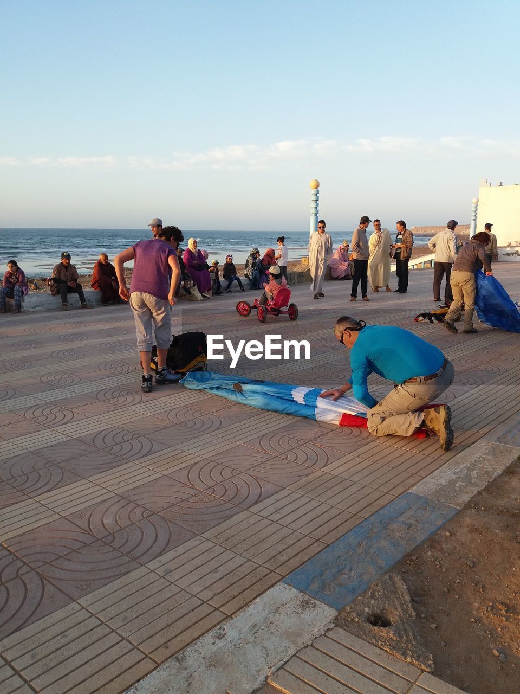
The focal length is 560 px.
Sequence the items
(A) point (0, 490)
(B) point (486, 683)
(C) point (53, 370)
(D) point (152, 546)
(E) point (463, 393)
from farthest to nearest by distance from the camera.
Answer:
1. (C) point (53, 370)
2. (E) point (463, 393)
3. (A) point (0, 490)
4. (D) point (152, 546)
5. (B) point (486, 683)

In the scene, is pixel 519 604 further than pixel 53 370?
No

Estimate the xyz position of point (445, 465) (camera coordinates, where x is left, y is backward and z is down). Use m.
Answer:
(-1.36, -4.09, 0.87)

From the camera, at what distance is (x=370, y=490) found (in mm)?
3689

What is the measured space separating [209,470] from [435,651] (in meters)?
2.08

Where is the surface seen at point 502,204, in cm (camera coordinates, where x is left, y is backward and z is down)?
(-1406, -3241, -824)

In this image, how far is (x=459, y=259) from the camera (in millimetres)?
8977

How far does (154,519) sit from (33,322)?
8.41 metres

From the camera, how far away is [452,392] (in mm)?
5852

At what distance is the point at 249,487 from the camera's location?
12.4 feet

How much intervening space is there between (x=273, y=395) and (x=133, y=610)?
3.16 m

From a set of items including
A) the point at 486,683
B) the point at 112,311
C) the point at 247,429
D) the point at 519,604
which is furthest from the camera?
the point at 112,311

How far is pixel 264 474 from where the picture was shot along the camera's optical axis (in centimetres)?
397

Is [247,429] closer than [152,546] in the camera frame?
No

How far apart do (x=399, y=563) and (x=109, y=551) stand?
5.08 feet

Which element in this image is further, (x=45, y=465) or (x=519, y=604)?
(x=45, y=465)

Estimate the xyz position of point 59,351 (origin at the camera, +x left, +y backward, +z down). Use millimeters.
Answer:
(2890, -8047, 66)

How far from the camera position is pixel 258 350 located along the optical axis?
26.4 feet

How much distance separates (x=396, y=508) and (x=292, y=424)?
5.69ft

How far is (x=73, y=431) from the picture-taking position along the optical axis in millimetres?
4840

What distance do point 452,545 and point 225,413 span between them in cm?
271

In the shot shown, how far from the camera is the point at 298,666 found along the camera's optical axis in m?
2.22

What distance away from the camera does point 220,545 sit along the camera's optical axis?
3074 millimetres
